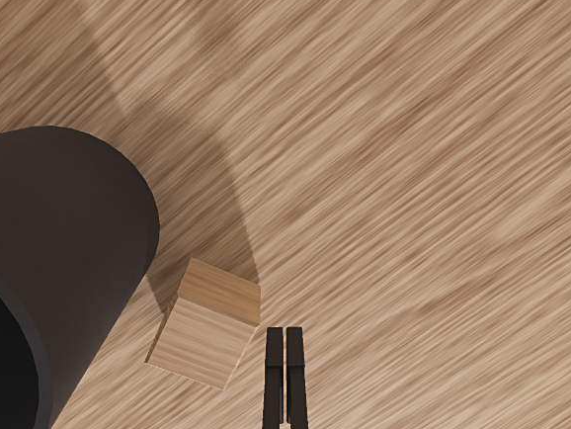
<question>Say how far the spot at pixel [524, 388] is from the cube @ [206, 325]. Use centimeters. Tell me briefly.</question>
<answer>It comes to 17.9 cm.</answer>
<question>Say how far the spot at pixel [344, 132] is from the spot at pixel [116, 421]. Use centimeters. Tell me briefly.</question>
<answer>It comes to 18.5 cm.</answer>
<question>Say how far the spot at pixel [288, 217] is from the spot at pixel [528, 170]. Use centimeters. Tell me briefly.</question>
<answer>It comes to 11.0 cm.</answer>
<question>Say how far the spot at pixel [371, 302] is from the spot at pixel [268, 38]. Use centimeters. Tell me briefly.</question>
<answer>It comes to 12.9 cm.</answer>
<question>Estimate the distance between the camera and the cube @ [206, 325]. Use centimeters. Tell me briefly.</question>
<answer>Maybe 16.4 cm.</answer>
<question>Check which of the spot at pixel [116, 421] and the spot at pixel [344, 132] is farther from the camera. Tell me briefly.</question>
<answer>I think the spot at pixel [116, 421].</answer>
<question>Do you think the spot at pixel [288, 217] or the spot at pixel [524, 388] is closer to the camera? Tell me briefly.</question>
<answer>Should be the spot at pixel [288, 217].</answer>
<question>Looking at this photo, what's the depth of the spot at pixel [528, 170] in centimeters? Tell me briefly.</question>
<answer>It's 18.7 cm away.</answer>
